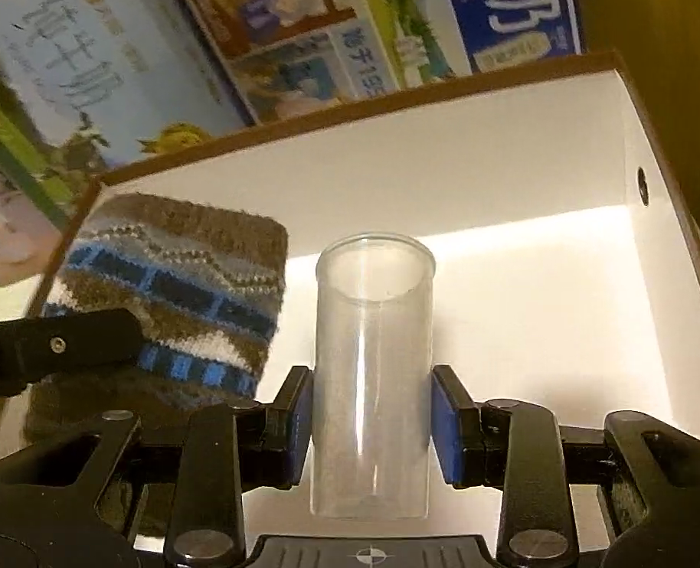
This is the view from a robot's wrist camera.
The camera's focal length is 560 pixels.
Please tell me whether the point at x=557, y=508 or the point at x=531, y=155 is farther from the camera. point at x=531, y=155
Determine the distance from the point at x=462, y=89 to the point at x=671, y=50. Report lengths in centimetres. Number only. 37.3
Of the point at x=636, y=501 and the point at x=462, y=89, which sits deeper in the scene? point at x=462, y=89
Estimate the distance that separates the point at x=380, y=80 and the point at x=505, y=252. Report lengths in centimetres. Number only. 17.6
distance camera the point at x=505, y=252
Report lengths in centimetres. Number only. 35.0
